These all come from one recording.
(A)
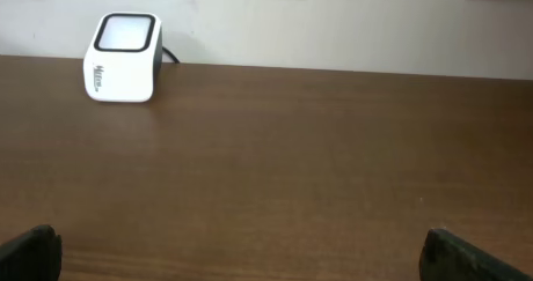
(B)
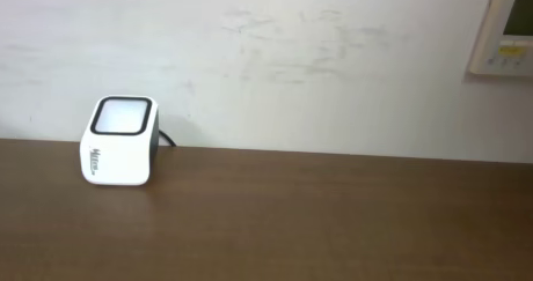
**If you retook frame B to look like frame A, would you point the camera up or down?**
down

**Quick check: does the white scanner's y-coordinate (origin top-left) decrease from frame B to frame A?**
yes

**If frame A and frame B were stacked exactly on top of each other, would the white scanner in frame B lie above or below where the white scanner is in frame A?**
below

